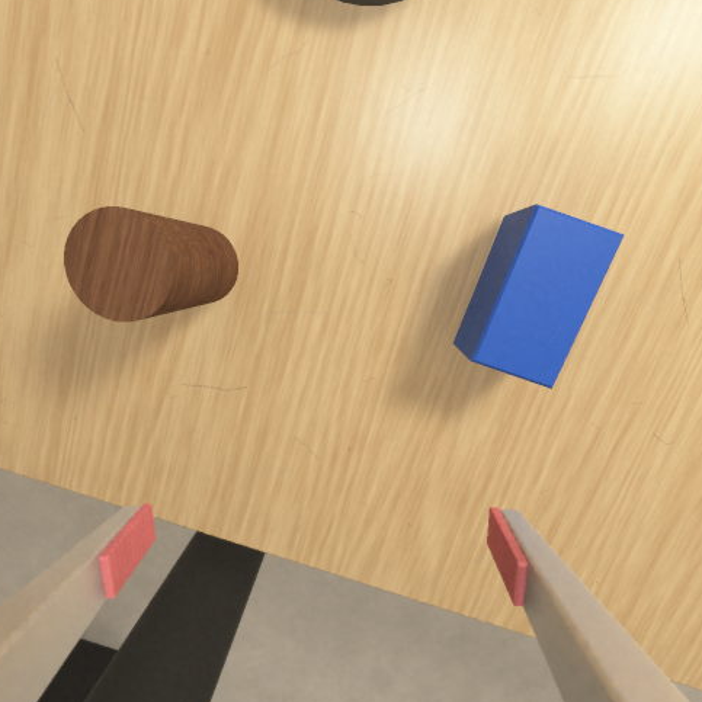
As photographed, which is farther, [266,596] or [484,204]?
[266,596]

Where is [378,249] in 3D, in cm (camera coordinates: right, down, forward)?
(1.5, -5.5, 25.3)

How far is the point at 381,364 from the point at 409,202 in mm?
88

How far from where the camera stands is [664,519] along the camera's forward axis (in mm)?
274

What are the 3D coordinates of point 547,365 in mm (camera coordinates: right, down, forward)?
(88, 7, 209)

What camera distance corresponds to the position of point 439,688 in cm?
102.7

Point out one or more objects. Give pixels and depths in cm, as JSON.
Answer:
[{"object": "cylinder", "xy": [146, 263], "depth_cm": 17.3}, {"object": "block", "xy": [535, 292], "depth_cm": 20.3}]

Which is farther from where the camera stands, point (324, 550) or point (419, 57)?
point (324, 550)

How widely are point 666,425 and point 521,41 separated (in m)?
0.216

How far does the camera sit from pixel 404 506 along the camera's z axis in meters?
0.280

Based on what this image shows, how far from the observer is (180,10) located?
0.775ft

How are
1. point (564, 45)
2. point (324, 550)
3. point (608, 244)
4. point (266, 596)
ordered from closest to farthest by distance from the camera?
1. point (608, 244)
2. point (564, 45)
3. point (324, 550)
4. point (266, 596)

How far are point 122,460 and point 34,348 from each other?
0.085 metres

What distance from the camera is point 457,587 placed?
28.8cm

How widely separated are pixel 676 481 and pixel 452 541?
134 mm

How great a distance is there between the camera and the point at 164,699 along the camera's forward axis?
12.55 inches

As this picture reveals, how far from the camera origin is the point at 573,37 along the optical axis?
0.231 m

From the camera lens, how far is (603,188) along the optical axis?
243 millimetres
